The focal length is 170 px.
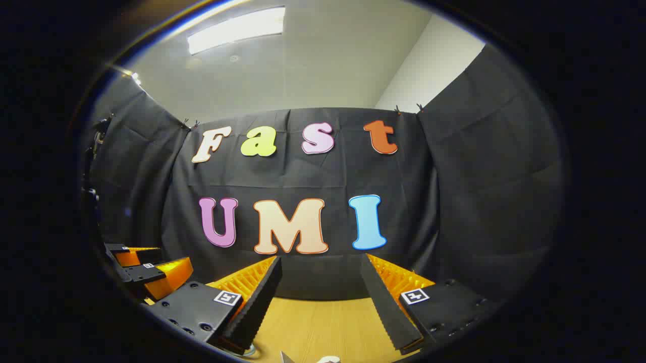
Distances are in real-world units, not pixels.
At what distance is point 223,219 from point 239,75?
2.19m

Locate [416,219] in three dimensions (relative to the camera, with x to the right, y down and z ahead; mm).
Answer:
(522, 217, 780)

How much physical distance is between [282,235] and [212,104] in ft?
9.03

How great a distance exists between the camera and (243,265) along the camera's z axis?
0.68m

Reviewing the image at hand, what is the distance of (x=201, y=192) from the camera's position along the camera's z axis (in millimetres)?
778

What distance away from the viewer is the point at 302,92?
6.785 ft

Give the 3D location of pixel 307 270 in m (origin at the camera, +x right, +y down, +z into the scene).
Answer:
(-0.080, 0.482, 0.702)

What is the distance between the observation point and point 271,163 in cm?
88.7

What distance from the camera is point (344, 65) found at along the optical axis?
156.9 cm

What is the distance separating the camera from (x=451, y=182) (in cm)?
72.0

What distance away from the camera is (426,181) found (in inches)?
33.31

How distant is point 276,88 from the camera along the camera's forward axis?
193.2cm

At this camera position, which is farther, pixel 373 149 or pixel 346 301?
pixel 373 149

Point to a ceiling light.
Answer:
(234, 28)

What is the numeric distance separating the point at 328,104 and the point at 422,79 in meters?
1.61

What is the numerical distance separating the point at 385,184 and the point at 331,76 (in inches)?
77.65

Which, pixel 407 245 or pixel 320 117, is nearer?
pixel 407 245

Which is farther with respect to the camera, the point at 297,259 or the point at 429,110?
the point at 429,110
